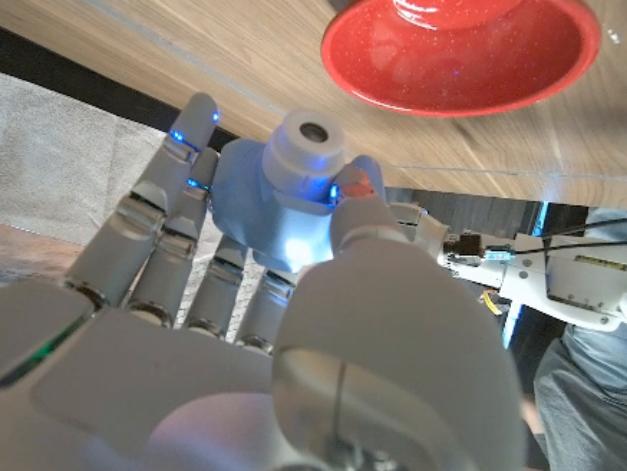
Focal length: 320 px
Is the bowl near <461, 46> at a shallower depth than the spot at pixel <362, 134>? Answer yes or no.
Yes.

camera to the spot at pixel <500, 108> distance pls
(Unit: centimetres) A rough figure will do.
28 centimetres.

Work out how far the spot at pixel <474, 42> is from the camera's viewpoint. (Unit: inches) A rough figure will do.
11 inches.

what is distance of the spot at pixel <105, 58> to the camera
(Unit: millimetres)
463 millimetres.

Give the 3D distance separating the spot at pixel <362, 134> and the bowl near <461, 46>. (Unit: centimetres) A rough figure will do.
30 centimetres.

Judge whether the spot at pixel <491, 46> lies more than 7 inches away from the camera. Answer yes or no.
Yes.

